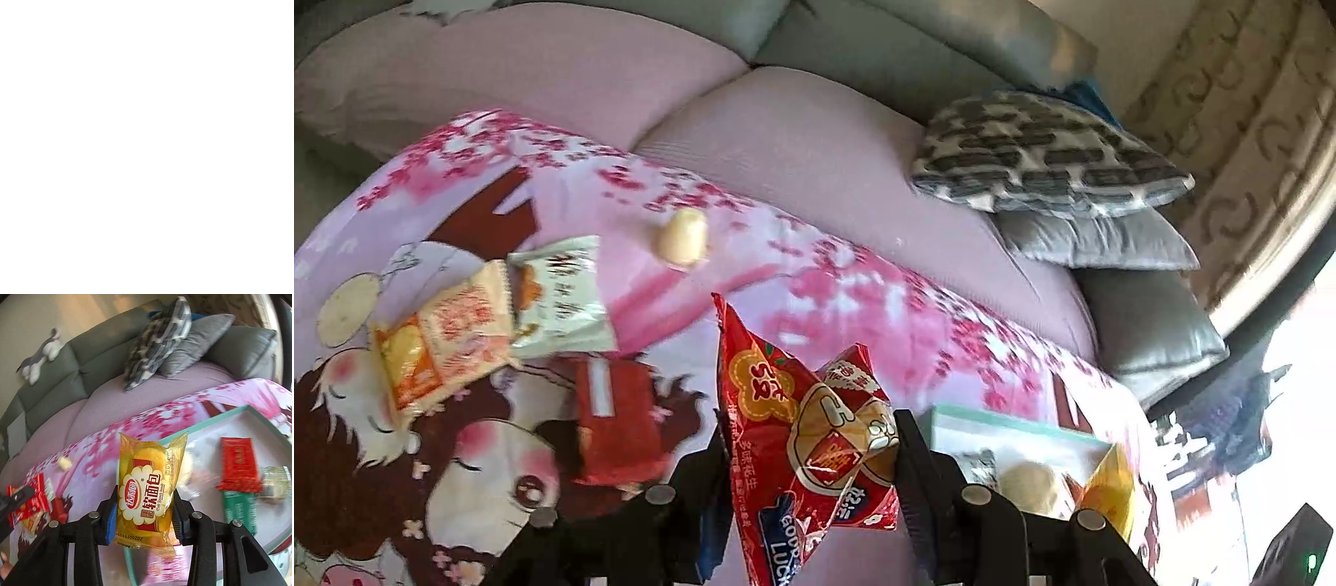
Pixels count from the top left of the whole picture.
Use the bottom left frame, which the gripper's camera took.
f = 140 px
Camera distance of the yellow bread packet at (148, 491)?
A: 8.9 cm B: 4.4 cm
A
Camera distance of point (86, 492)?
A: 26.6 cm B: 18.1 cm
A
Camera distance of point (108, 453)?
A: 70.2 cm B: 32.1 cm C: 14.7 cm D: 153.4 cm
B
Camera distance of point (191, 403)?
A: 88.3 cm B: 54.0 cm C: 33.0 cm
C
